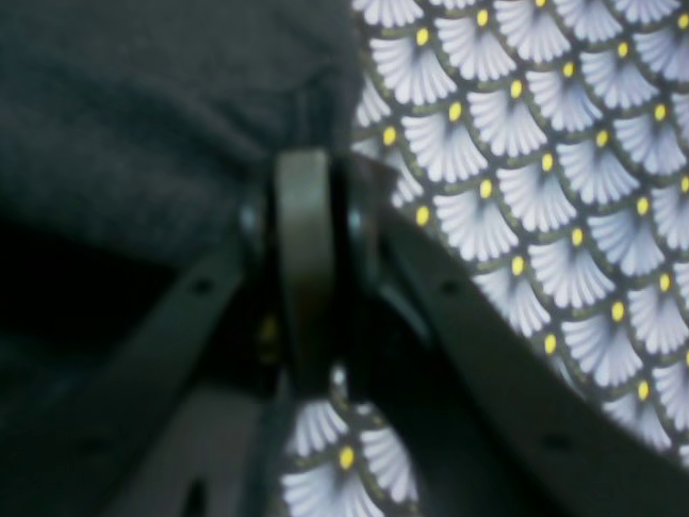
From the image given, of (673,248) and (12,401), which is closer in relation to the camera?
(12,401)

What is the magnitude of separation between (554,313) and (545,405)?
0.502 feet

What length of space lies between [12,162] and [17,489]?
0.117 meters

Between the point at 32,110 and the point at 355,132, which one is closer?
the point at 32,110

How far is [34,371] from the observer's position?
0.473 feet

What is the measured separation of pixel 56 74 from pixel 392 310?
0.392ft

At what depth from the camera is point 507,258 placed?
0.672ft

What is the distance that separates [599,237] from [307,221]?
6.15 inches

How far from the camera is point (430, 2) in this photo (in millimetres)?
208

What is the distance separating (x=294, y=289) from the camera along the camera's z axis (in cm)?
9.6

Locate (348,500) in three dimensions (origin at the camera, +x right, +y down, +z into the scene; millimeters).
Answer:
(1, 73, 180)

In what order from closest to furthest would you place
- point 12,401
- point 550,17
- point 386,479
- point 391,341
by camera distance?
point 391,341 → point 12,401 → point 386,479 → point 550,17

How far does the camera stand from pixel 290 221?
9.5cm

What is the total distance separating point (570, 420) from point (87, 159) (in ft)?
0.441

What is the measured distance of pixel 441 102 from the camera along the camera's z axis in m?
0.204

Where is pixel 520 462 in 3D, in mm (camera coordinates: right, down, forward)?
(16, 19, 56)

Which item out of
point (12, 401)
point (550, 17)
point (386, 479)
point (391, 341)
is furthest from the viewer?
point (550, 17)

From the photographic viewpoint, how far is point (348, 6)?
197 mm

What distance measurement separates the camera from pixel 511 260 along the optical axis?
8.09 inches

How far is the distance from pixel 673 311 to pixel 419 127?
0.390 feet

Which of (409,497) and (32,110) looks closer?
(32,110)

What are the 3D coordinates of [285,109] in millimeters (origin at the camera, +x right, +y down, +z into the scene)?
(-18, -44, 172)

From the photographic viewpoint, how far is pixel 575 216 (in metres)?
0.214
